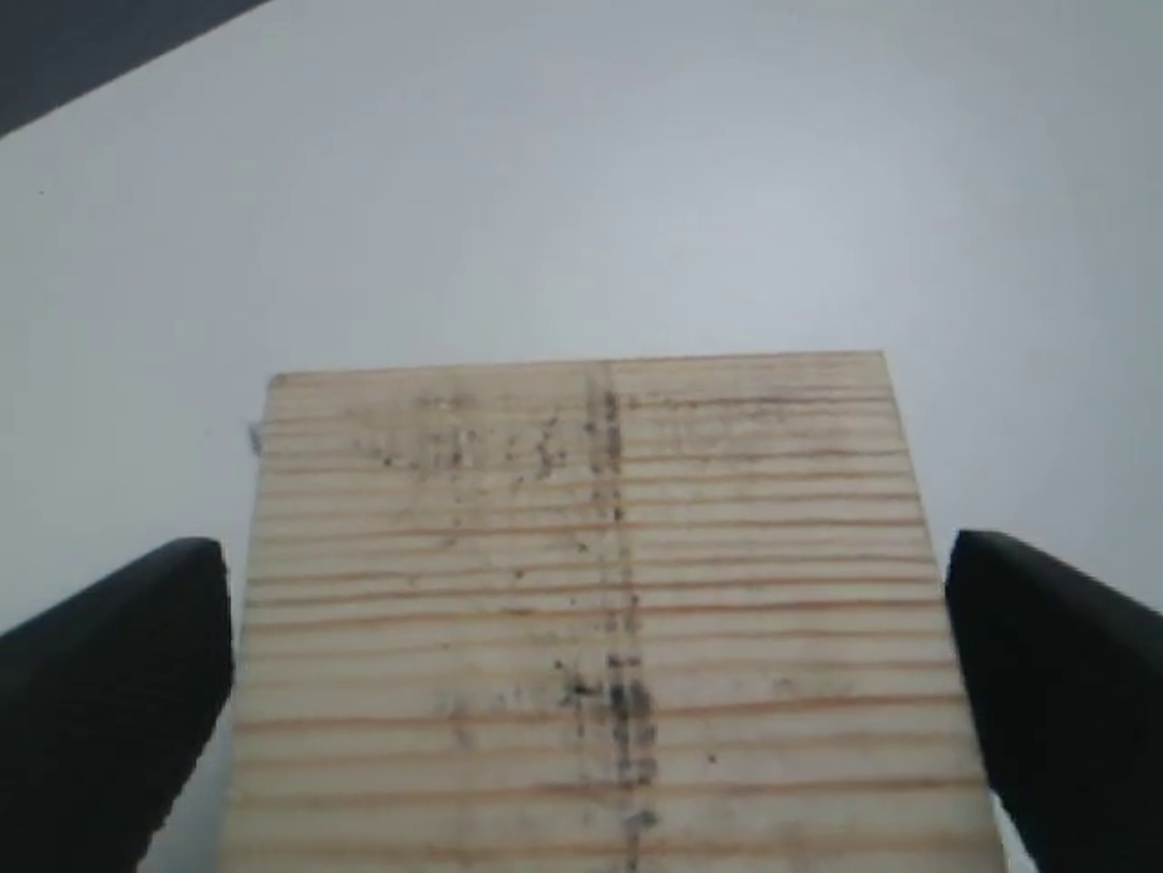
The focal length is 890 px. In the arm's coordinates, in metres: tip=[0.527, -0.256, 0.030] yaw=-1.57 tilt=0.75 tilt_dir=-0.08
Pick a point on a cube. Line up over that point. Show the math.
Cube: pixel (582, 602)
Going straight down, the gripper lands at: (590, 634)
Error right in the picture ~ -0.003 m
Error up in the picture ~ 0.001 m
Picture right, in the arm's axes = (cos(yaw), sin(yaw)) = (cos(-1.57), sin(-1.57)) = (0.001, -1.000)
Picture up, in the arm's axes = (-sin(yaw), cos(yaw)) = (1.000, 0.001)
Move = error right * picture right + error up * picture up = -0.003 * (0.001, -1.000) + 0.001 * (1.000, 0.001) = (0.001, 0.003) m
Target = tip + move = (0.527, -0.256) + (0.001, 0.003) = (0.528, -0.253) m
Length of the move = sqrt(0.001**2 + 0.003**2) = 0.003 m
Lined up before moving (within 0.02 m)? 0.003 < 0.02, so yes
